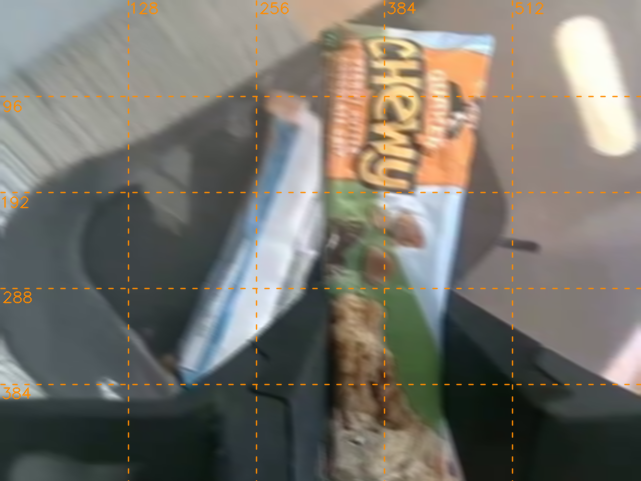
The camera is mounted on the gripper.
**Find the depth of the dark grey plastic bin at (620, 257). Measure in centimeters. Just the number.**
29.9

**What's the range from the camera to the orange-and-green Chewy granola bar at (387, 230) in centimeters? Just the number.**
9.2

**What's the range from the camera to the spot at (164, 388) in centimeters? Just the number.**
16.4

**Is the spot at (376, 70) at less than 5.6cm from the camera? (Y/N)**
N

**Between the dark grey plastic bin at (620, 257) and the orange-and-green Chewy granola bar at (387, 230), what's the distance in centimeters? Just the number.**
27.7

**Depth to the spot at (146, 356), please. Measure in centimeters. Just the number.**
16.1

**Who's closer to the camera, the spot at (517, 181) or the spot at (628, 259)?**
spot at (517, 181)

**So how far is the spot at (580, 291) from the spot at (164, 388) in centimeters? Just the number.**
24.5

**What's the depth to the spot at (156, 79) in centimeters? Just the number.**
15.8

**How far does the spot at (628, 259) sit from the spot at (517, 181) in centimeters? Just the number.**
12.4

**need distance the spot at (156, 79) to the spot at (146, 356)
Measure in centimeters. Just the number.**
9.5

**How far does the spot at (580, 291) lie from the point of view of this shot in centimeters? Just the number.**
27.9

